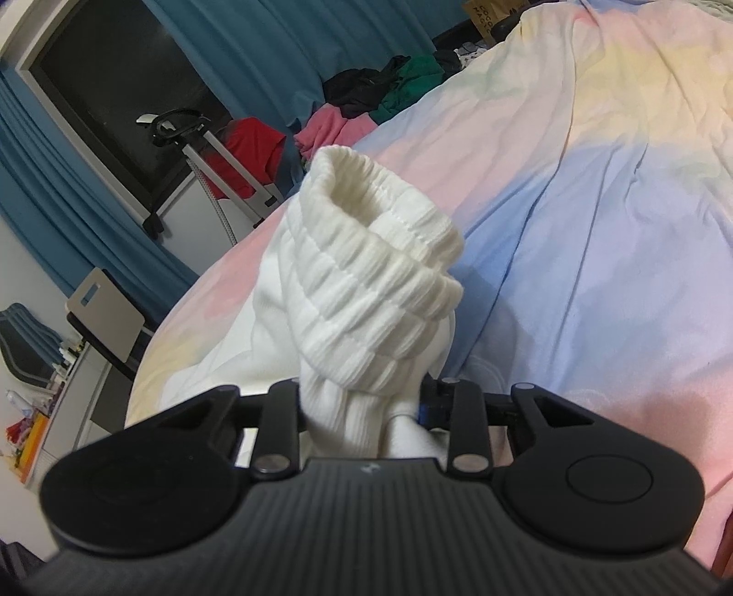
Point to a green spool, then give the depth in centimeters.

No green spool in view, so I can't say.

Which is nearer in depth, the surface at (662, 221) or the chair @ (108, 317)?

The surface at (662, 221)

How far is the surface at (264, 185) from me, looking through this camera (centimeters)?

Approx. 134.0 cm

